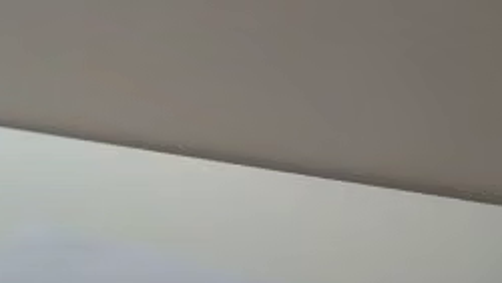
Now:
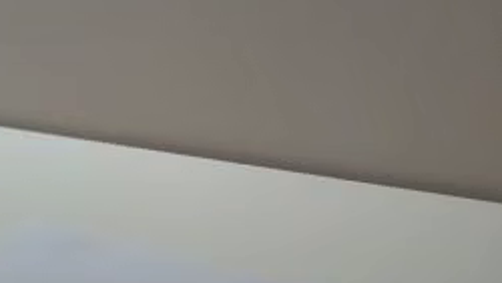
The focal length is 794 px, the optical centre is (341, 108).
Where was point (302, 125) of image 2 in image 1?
[304, 128]
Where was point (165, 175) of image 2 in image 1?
[167, 177]
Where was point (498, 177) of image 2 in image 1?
[500, 181]
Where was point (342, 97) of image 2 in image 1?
[344, 100]
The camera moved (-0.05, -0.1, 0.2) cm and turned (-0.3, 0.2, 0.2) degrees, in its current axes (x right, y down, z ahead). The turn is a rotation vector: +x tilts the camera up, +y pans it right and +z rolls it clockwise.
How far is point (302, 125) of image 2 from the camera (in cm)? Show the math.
Match in image 1: (304, 128)
Lens distortion: small
Without the rotation = (304, 128) rotated by (0.3, -0.2, -0.2) degrees = (301, 124)
Shift in x = 301 − 302 = -1 px, too small to triangulate
Estimated depth ≈ 55.3 cm
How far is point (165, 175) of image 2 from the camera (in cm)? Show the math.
Match in image 1: (167, 177)
Lens distortion: small
Without the rotation = (167, 177) rotated by (0.3, -0.2, -0.2) degrees = (164, 173)
Shift in y = 173 − 175 = -2 px, too small to triangulate
Estimated depth ≈ 55.8 cm
